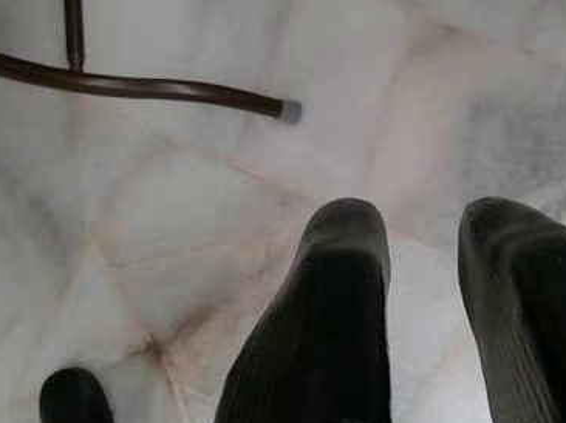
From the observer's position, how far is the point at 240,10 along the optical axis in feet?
2.531

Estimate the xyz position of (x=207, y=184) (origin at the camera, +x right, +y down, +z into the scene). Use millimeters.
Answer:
(-83, -31, 724)

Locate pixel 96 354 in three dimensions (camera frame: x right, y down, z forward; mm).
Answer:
(-199, 154, 705)

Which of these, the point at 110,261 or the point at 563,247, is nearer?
the point at 563,247

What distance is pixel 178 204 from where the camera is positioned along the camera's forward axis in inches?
28.52

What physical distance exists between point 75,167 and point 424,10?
454 mm

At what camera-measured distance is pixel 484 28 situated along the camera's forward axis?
2.336 feet

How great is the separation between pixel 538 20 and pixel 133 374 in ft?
1.988

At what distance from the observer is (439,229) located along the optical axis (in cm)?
67.1

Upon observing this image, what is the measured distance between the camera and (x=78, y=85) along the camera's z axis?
2.028 ft

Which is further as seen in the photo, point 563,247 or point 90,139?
point 90,139

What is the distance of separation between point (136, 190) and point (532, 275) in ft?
2.289

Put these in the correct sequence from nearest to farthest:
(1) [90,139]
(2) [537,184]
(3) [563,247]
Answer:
(3) [563,247] → (2) [537,184] → (1) [90,139]

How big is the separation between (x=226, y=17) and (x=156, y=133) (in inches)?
6.60

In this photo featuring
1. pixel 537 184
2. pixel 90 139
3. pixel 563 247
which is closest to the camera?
pixel 563 247

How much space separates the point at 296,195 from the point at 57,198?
0.280 m

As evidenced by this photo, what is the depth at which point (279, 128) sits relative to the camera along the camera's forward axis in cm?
72.4

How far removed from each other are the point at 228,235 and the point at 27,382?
0.880ft

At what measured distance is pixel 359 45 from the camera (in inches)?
28.82

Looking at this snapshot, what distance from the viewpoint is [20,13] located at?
0.848 meters

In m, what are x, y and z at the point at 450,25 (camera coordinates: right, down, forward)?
(0.199, -0.220, 0.720)

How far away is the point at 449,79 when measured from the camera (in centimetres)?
70.4
